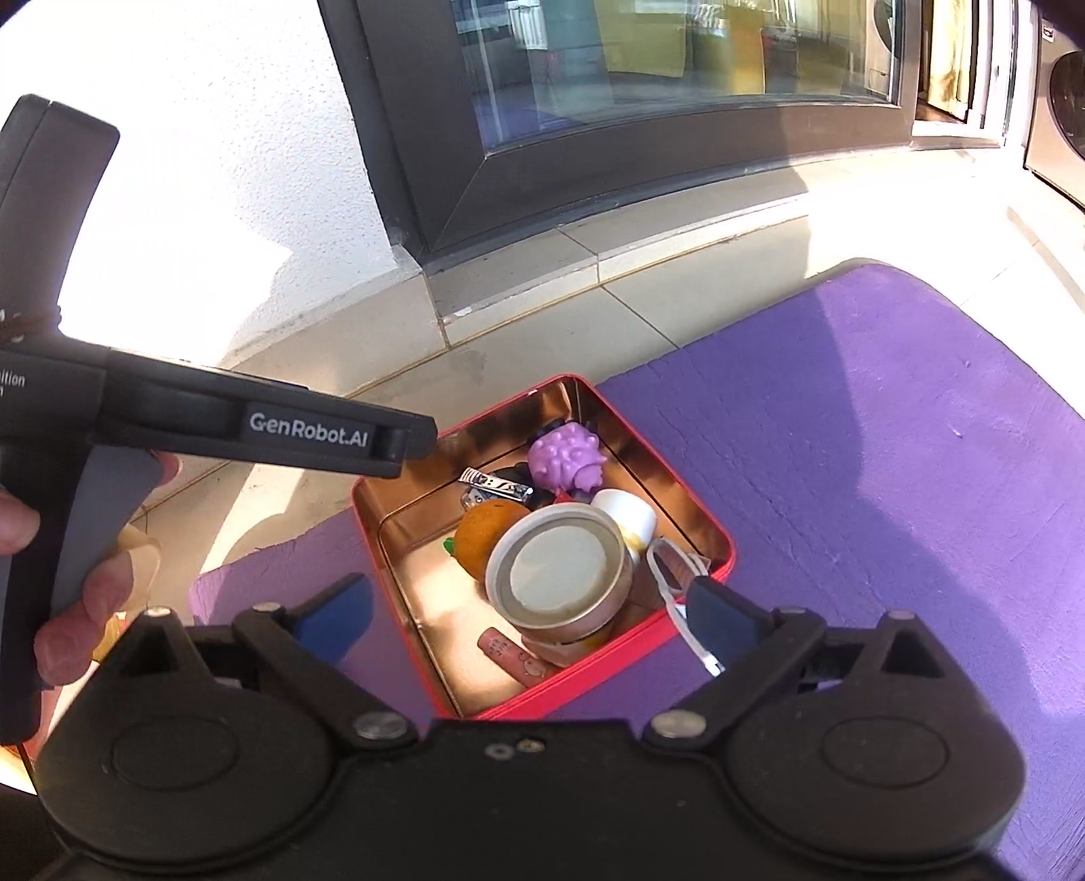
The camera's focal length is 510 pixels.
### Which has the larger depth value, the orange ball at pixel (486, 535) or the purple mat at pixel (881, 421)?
My answer is the purple mat.

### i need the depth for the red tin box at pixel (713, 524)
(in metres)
Around 0.271 metres.

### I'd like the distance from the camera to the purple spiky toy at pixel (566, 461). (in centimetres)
The purple spiky toy at pixel (566, 461) sits about 32.8 centimetres away.

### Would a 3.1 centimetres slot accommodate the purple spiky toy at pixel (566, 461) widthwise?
no

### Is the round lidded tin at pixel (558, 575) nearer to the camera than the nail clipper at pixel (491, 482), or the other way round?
I'd say the round lidded tin.

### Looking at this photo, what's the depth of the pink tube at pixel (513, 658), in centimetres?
Depth: 27.8 centimetres.

